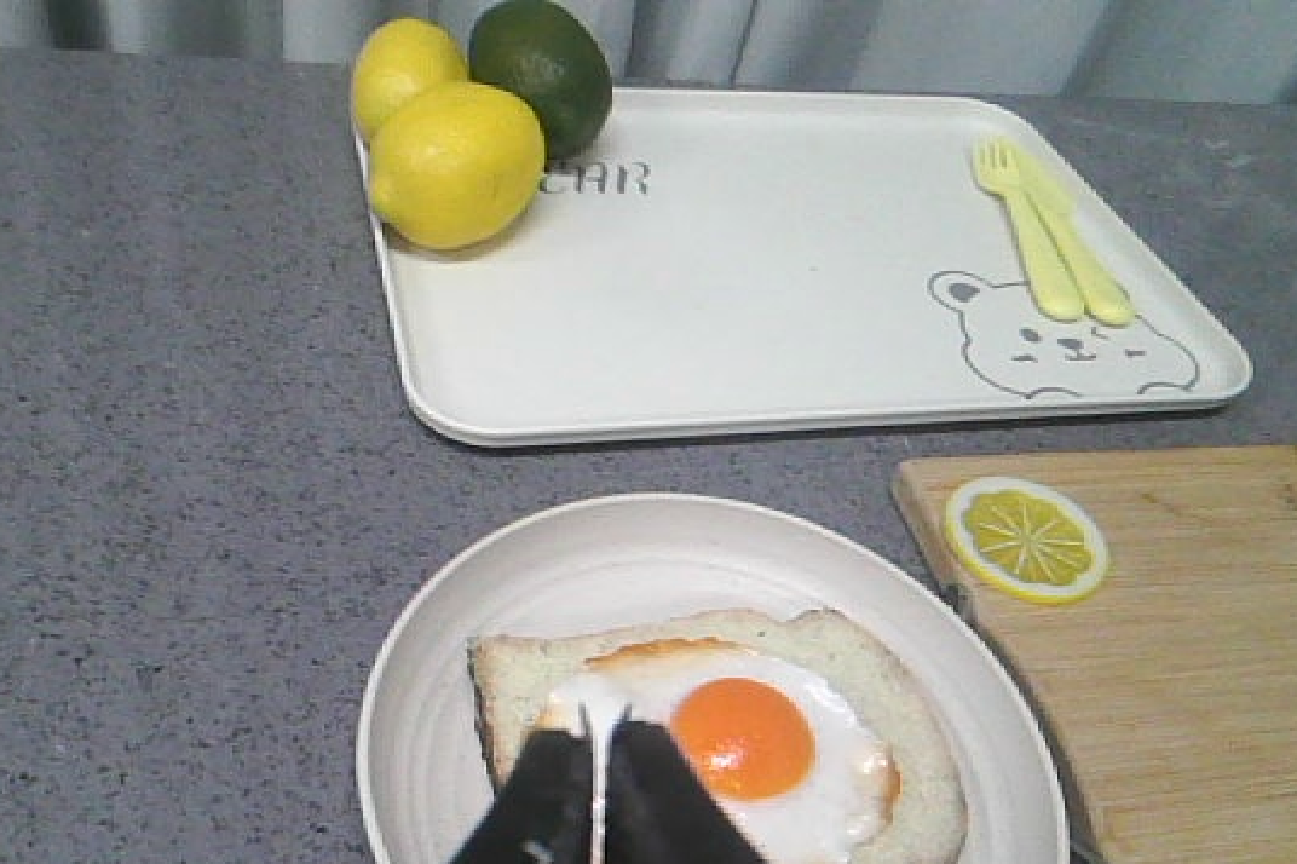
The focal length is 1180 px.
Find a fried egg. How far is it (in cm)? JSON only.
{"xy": [804, 780], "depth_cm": 33.2}
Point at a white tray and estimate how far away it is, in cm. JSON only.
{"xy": [756, 260], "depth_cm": 55.5}
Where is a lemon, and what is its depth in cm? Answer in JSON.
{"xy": [1019, 533], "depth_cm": 42.7}
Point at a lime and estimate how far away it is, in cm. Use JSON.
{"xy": [531, 49], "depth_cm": 54.1}
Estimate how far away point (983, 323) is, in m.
0.546
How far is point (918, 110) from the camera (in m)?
0.670
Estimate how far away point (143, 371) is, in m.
0.442
